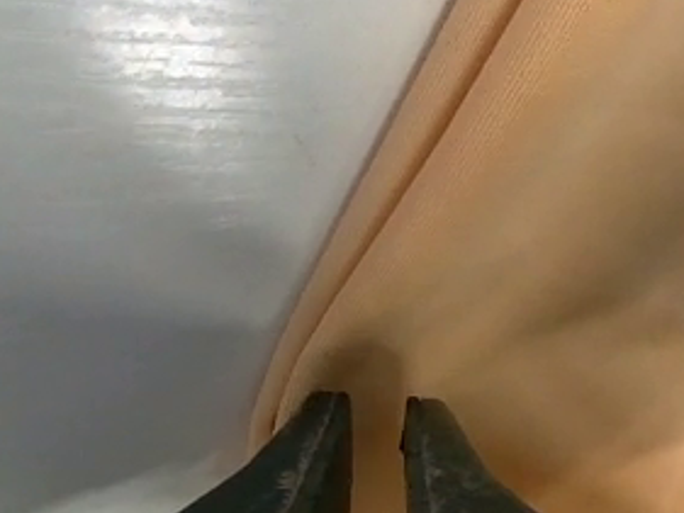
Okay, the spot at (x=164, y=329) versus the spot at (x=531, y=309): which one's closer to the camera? Of the spot at (x=531, y=309) and the spot at (x=164, y=329), the one nearer the lens is the spot at (x=164, y=329).
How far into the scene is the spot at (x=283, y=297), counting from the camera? The spot at (x=283, y=297) appears at a camera distance of 13.7 cm.
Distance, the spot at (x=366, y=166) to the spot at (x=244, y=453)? From the spot at (x=366, y=166) to the spot at (x=244, y=453) it is 5.0 cm.
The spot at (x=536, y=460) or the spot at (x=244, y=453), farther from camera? Between the spot at (x=536, y=460) and the spot at (x=244, y=453), the object deeper in the scene is the spot at (x=536, y=460).
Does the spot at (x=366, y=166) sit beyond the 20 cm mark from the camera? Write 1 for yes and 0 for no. 0
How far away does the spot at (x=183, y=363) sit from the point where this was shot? From the viewpoint of this photo, the spot at (x=183, y=363) is 13.3 cm away.
